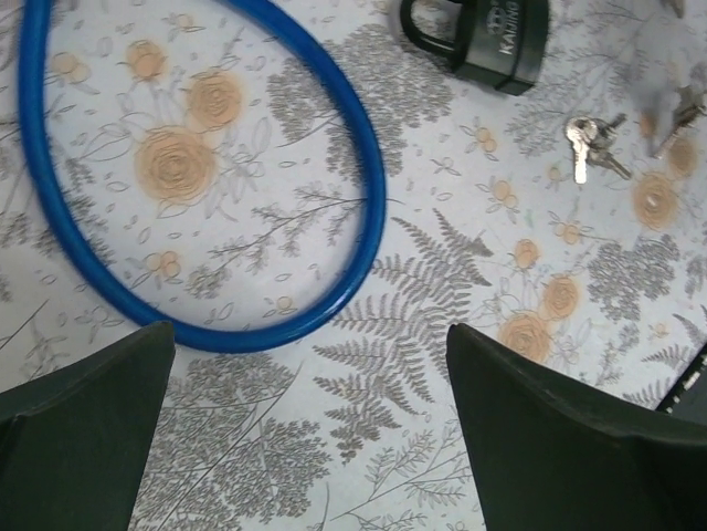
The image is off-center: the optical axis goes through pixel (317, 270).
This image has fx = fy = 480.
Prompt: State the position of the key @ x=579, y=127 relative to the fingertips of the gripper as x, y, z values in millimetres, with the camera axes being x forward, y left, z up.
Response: [167, -178, 114]

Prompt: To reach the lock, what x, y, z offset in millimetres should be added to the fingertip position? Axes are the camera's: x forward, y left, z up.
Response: [121, -105, 145]

